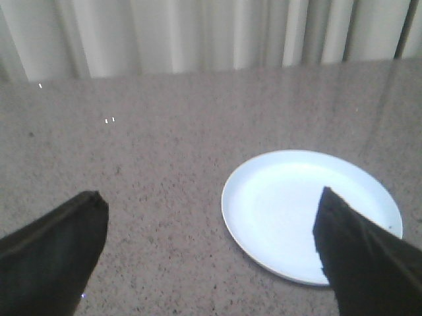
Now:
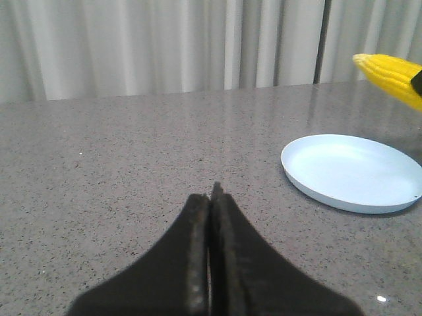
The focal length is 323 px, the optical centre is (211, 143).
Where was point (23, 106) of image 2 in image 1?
[66, 86]
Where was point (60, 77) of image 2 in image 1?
[103, 53]
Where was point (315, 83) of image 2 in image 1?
[396, 58]
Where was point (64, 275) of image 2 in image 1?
out of view
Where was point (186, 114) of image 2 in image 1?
[239, 103]
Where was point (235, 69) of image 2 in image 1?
[298, 42]
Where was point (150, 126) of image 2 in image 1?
[197, 119]
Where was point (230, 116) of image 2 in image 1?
[290, 108]
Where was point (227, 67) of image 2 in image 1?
[288, 40]
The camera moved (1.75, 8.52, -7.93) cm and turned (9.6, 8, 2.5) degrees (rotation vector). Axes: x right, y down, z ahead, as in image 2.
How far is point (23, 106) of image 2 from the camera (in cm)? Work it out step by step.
In image 1: (66, 86)
Lens distortion: small
Corrected for the turn = (66, 86) rotated by (-9.6, -8, -2.5) degrees = (9, 146)
Parallax in y = 146 - 106 = 40 px
Pixels from centre = 146 - 143 = 3 px
Depth = (focal length * move down - pixels from centre * move ahead) / parallax = (323 * 8.52 - 3 * (-7.93)) / 40 = (2751.96 - (-23.79)) / 40 = 2775.75 / 40 = 69.4 cm
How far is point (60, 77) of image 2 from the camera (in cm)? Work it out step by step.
In image 1: (103, 53)
Lens distortion: small
Corrected for the turn = (103, 53) rotated by (-9.6, -8, -2.5) degrees = (52, 112)
Parallax in y = 112 - 77 = 35 px
Pixels from centre = 112 - 143 = -31 px
Depth = (focal length * move down - pixels from centre * move ahead) / parallax = (323 * 8.52 - (-31) * (-7.93)) / 35 = (2751.96 - 245.83) / 35 = 2506.13 / 35 = 71.6 cm
